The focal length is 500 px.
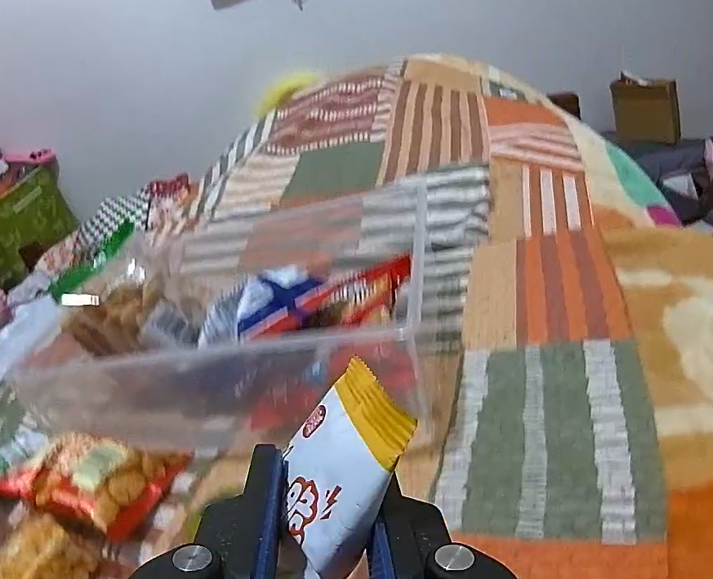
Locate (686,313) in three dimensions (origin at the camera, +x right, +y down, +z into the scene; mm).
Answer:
(205, 9, 265)

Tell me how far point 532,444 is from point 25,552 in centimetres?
24.8

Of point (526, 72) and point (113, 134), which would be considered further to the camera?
point (113, 134)

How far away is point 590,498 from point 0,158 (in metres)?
2.181

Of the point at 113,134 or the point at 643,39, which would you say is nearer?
the point at 643,39

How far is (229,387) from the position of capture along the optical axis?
23.1 centimetres

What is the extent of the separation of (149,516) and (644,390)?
0.258 meters

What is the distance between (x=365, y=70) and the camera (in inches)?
29.74

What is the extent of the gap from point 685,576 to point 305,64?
1.647 metres

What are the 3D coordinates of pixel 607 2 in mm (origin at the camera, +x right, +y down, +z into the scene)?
(842, -965, 1330)

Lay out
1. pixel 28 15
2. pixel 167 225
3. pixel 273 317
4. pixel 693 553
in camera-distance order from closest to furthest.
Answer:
pixel 693 553, pixel 273 317, pixel 167 225, pixel 28 15

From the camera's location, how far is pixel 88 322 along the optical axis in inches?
11.46

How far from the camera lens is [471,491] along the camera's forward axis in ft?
0.641

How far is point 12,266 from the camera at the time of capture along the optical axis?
1388mm

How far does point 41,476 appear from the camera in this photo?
21.2cm

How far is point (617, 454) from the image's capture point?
0.188 m

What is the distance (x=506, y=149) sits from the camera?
1.640 feet

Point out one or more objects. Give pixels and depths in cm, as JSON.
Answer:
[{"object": "bin", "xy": [198, 387], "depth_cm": 23.4}, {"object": "red cracker bag", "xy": [101, 476], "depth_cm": 21.3}, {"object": "patchwork quilt", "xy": [559, 436], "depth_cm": 20.9}]
